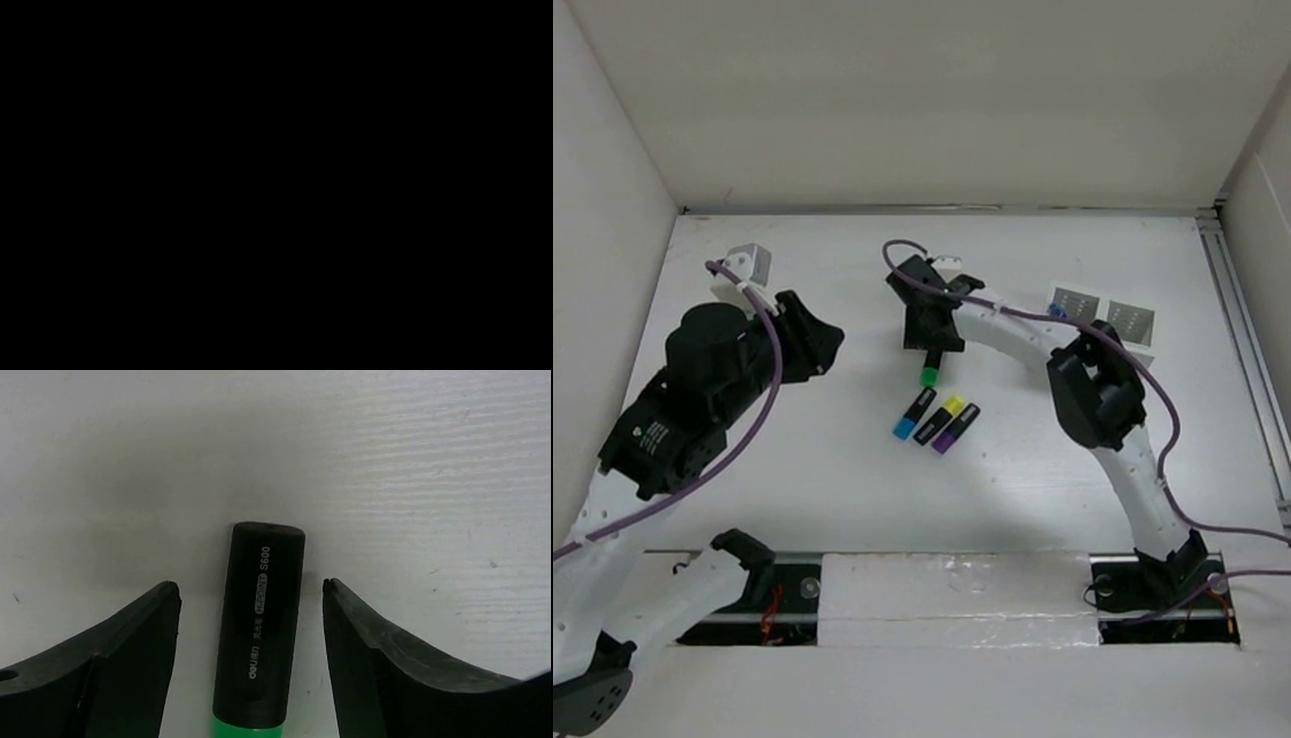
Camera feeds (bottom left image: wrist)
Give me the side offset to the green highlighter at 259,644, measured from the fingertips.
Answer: Right 0.003 metres.
